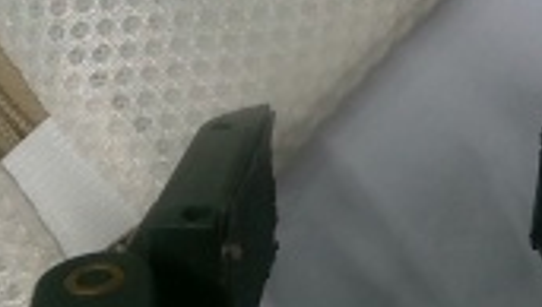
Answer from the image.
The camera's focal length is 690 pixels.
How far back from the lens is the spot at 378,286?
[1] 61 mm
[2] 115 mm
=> [2] 115 mm
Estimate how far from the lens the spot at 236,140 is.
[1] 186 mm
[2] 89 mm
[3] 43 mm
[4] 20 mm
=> [2] 89 mm
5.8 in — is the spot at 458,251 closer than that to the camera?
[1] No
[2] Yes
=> [2] Yes
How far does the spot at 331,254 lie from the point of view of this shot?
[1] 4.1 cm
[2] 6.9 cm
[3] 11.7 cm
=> [3] 11.7 cm
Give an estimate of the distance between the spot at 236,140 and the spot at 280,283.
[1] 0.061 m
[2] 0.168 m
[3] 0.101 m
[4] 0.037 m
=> [4] 0.037 m
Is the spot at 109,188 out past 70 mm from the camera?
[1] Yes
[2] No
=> [1] Yes
